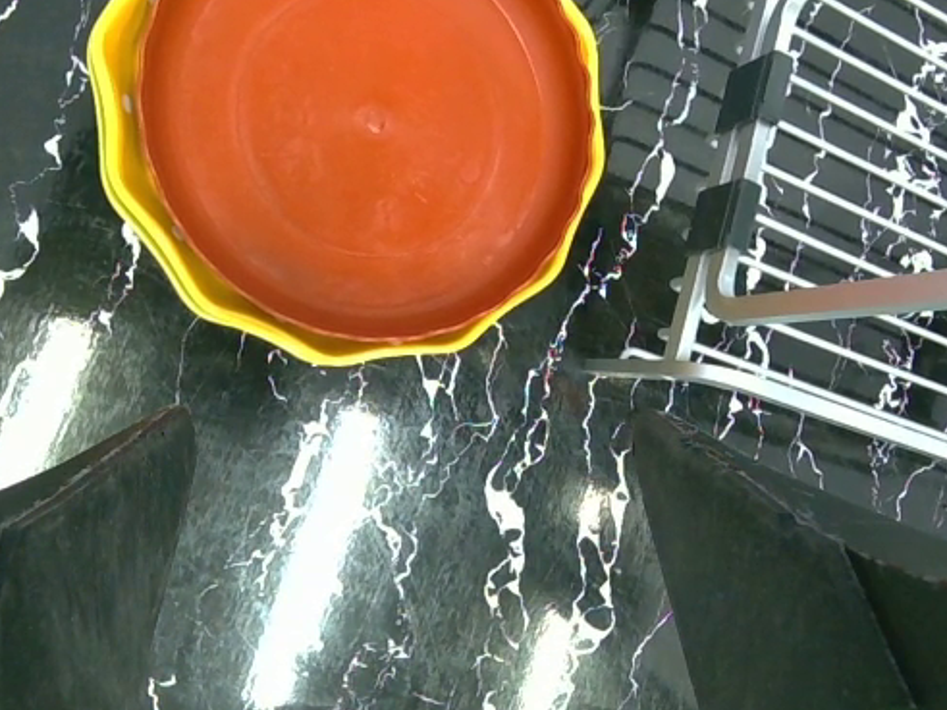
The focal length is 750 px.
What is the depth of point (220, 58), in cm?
27.5
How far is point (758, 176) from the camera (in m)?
0.307
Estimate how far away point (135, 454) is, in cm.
11.7
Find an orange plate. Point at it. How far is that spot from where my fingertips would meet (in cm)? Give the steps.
Where the fingertips would meet: at (419, 431), depth ≈ 14.9 cm
Orange plate: at (369, 118), depth ≈ 29.5 cm
Forward = object depth - fingertip depth = 29.5 - 14.9 = 14.6 cm
Right of the fingertips ≈ -2.1 cm
Down from the fingertips ≈ -10.3 cm
Distance = sqrt(forward^2 + right^2 + down^2) = sqrt(14.6^2 + (-2.1)^2 + (-10.3)^2) = 18.0 cm
